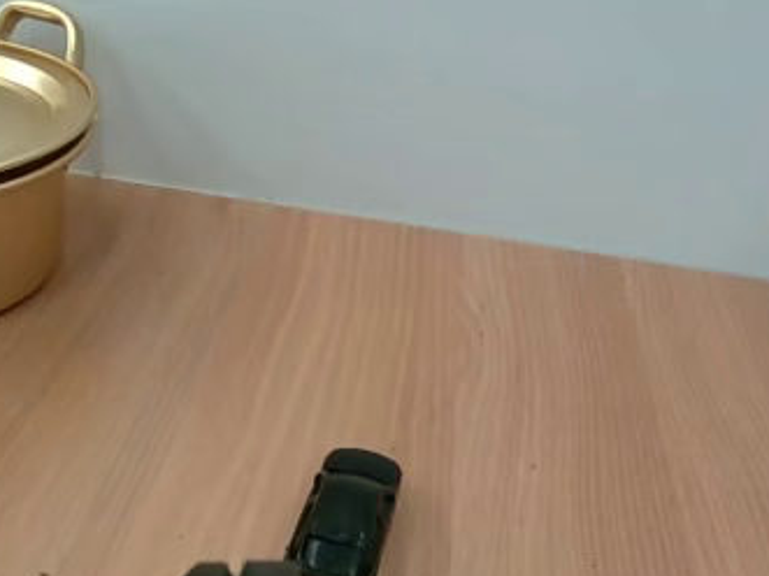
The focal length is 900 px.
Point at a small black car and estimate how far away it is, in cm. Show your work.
Pixel: (342, 530)
Edge pixels: (301, 516), (384, 544)
Size in the image = sqrt((384 - 301)^2 + (544 - 516)^2) = 88 px
Actual size ≈ 2.7 cm
Depth = focal length * actual size / size in the image = 900 * 2.7 / 88 = 27.6 cm
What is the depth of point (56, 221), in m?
0.39
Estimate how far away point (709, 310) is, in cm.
44.5
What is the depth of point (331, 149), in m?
0.47
